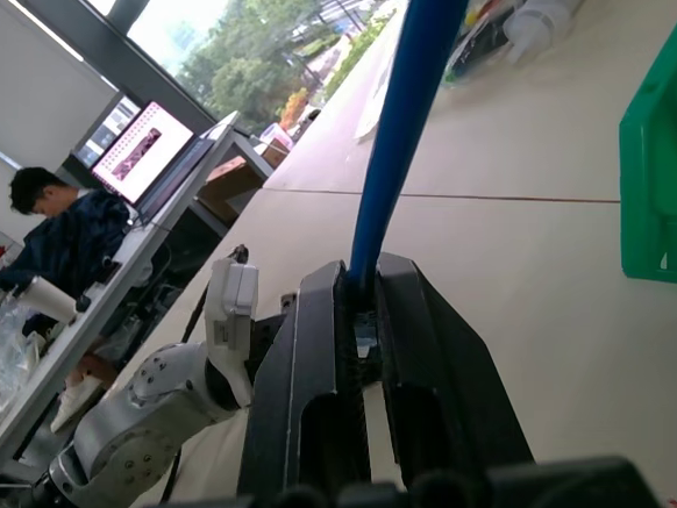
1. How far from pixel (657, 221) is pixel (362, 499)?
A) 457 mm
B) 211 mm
B)
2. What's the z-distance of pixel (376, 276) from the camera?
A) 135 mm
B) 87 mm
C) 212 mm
B)
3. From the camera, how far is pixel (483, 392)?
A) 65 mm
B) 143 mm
A)
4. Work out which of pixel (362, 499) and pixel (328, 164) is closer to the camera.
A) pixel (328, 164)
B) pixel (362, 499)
B)
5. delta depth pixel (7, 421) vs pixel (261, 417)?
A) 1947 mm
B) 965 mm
B)
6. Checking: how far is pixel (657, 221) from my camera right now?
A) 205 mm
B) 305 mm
A)
